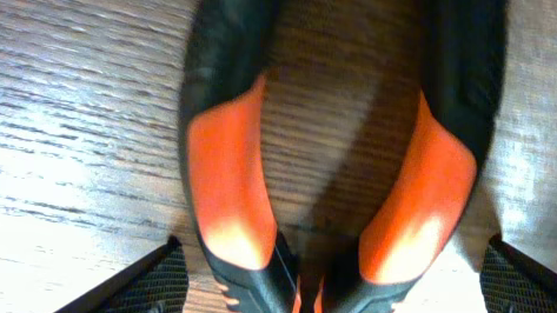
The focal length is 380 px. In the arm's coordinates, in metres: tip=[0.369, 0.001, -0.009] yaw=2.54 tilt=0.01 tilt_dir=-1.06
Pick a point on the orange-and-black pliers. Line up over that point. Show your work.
Orange-and-black pliers: pixel (373, 274)
Spot straight below the gripper: (332, 263)
Gap right in the image ≈ 0.009 m
Gap up in the image ≈ 0.013 m (measured parallel to the ground, though from here the point appears below the landing spot)
Image right, in the arm's axes = (cos(yaw), sin(yaw)) = (cos(2.54), sin(2.54)) = (-0.824, 0.566)
Image up, in the arm's axes = (-sin(yaw), cos(yaw)) = (-0.566, -0.824)
Move = gap right × image right + gap up × image up = 0.009 × (-0.824, 0.566) + 0.013 × (-0.566, -0.824) = (-0.015, -0.006) m
New position = tip + move = (0.369, 0.001) + (-0.015, -0.006) = (0.354, -0.005) m
Distance to move = √((-0.015)² + (-0.006)²) = 0.016 m
Lined up to begin with (within 0.02 m)? 0.016 < 0.02, so yes
